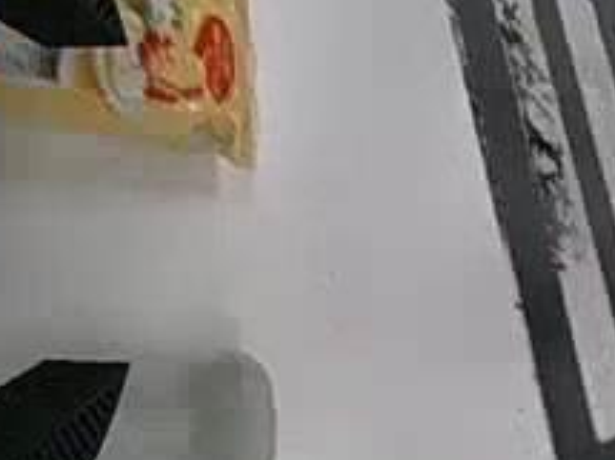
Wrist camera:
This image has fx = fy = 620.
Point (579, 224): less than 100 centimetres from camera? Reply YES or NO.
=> NO
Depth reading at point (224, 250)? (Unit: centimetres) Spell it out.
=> thirty-six centimetres
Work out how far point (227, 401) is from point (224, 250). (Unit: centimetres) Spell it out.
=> eight centimetres
